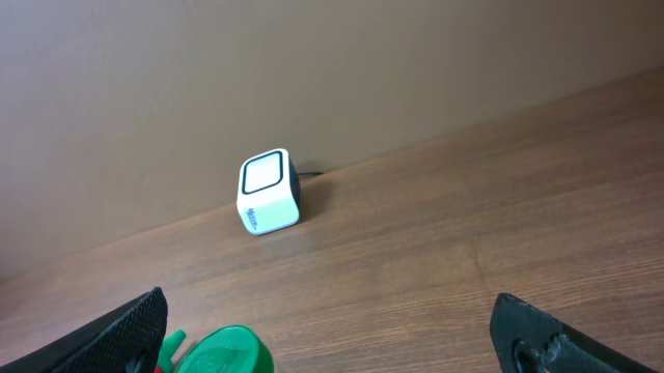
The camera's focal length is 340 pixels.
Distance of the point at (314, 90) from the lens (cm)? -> 57.3
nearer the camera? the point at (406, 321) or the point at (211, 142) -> point at (406, 321)
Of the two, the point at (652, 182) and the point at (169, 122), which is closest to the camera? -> point at (652, 182)
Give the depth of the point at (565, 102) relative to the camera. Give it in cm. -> 54.0
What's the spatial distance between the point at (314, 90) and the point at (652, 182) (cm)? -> 45.1
